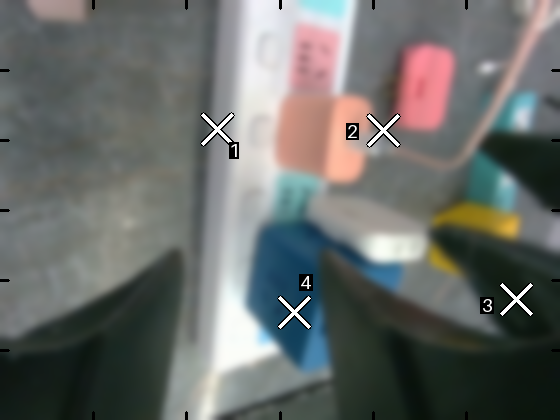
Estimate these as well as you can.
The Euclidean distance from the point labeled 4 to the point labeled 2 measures 188 mm.
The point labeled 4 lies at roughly 198 mm from the camera.
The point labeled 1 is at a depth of 212 mm.
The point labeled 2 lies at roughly 320 mm from the camera.
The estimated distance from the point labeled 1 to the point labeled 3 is 165 mm.
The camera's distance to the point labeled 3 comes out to 163 mm.
